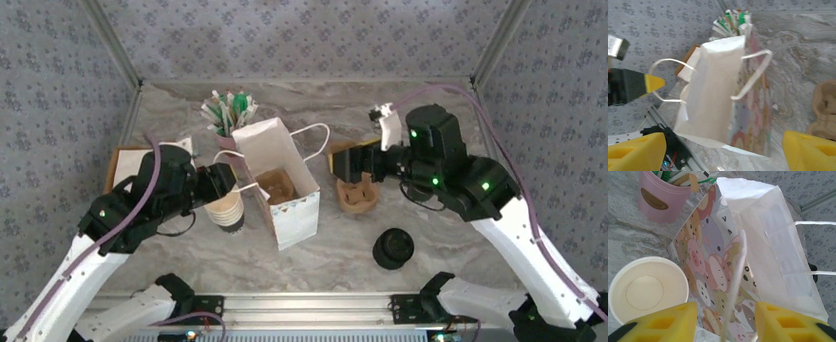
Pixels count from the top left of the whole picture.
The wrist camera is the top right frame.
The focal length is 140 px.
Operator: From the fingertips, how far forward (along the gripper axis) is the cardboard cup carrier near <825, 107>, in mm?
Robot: 225 millimetres
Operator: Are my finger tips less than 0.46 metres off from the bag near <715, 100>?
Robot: yes
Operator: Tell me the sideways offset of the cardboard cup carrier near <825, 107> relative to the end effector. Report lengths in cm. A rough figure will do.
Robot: 26 centimetres to the right
